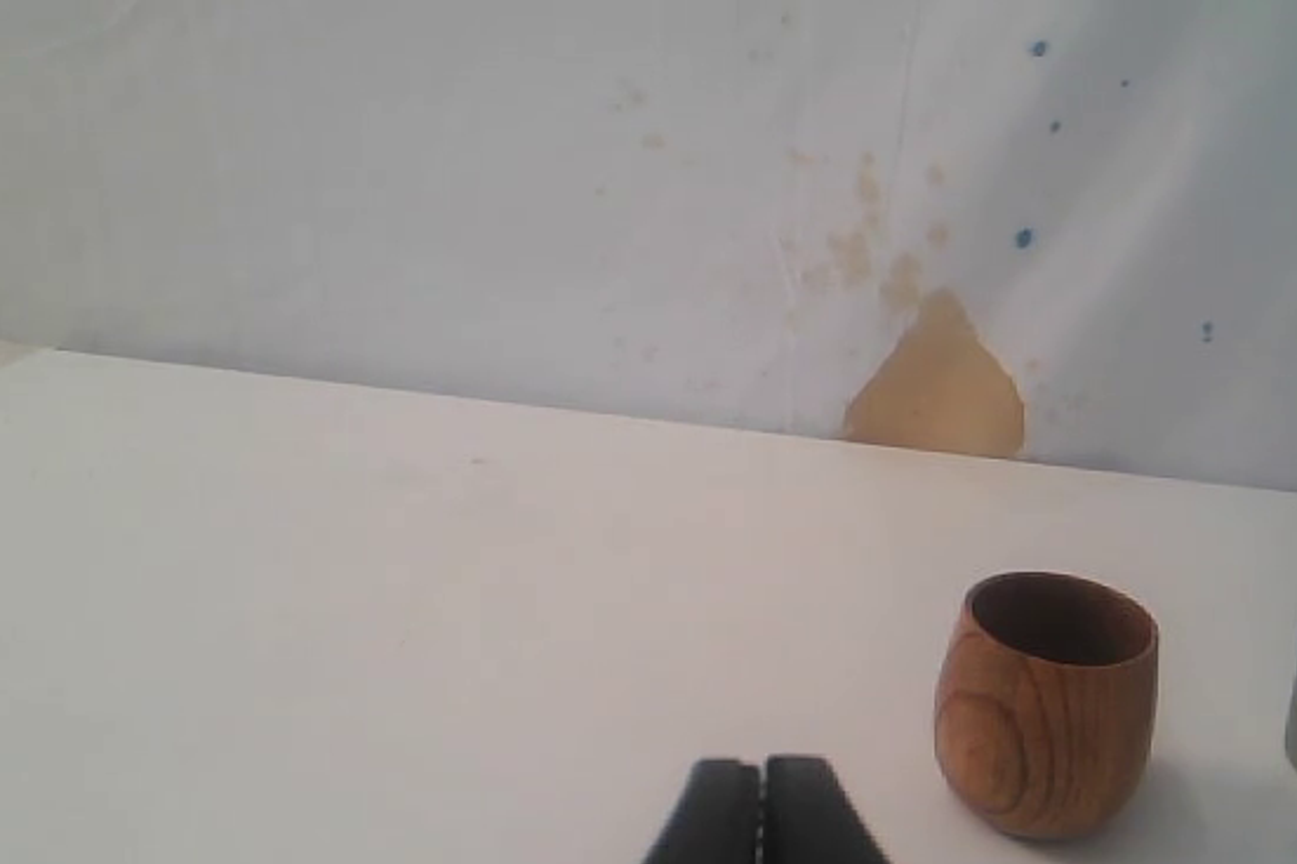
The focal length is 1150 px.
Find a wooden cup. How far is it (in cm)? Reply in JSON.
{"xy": [1051, 669], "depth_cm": 30.4}
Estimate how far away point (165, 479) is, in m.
0.539
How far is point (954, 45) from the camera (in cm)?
52.9
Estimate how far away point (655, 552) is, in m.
0.497
